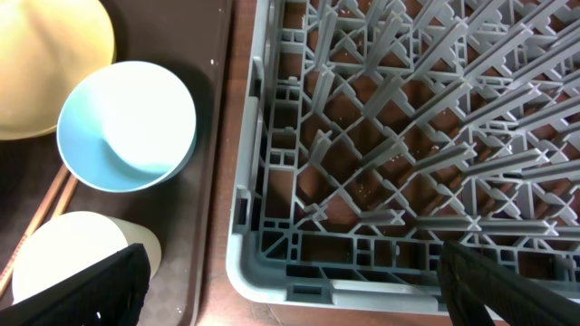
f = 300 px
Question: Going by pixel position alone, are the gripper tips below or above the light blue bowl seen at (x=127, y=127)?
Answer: below

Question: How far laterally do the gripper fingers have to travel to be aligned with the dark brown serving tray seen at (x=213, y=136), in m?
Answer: 0.076 left

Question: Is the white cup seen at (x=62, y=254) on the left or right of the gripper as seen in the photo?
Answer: left

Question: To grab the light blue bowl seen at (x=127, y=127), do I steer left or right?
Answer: left

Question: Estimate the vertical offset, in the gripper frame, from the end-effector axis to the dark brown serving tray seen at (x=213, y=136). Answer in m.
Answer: 0.029 down

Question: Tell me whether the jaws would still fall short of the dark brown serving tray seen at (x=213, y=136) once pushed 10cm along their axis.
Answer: yes

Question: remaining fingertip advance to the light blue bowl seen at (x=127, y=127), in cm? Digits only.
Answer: 20.5

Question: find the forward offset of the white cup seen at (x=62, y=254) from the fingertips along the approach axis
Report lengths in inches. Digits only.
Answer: 3.1

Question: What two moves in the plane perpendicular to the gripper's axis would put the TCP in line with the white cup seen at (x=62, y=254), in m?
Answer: 0.150 left, then 0.065 down

